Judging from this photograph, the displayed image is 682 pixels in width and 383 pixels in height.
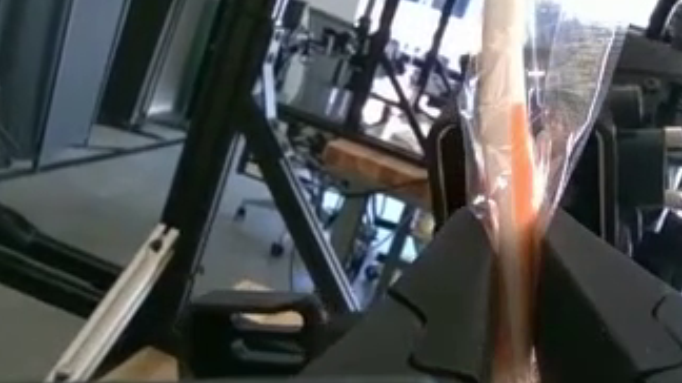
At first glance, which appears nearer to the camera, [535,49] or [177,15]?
[535,49]

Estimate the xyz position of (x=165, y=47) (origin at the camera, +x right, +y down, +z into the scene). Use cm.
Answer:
(-90.1, -76.2, 372.5)

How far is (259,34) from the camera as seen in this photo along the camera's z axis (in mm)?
567

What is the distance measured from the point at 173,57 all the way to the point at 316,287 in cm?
342.3

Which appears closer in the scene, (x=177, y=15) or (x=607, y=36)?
(x=607, y=36)

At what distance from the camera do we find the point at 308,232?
0.58m

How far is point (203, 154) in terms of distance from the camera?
584 millimetres

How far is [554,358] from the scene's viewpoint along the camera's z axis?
0.09 metres

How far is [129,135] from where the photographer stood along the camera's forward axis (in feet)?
12.63

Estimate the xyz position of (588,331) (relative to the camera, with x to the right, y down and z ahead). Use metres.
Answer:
(0.026, 0.015, 0.071)

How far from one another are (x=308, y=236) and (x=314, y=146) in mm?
1198

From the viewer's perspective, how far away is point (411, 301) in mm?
74

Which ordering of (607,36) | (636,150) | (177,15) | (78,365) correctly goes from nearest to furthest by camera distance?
(607,36), (636,150), (78,365), (177,15)

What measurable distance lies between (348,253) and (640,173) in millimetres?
1506

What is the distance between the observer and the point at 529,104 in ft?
0.33

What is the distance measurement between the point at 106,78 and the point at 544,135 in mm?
3732

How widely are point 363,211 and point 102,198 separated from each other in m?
1.80

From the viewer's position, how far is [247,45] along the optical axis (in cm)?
56.9

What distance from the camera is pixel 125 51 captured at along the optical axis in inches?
143.50

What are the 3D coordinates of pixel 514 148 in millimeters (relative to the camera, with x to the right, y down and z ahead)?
(26, -7, 102)

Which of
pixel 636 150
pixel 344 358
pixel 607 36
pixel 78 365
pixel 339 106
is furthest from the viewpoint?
pixel 339 106

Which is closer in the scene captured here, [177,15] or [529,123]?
[529,123]

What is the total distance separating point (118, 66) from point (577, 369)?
381.9 centimetres
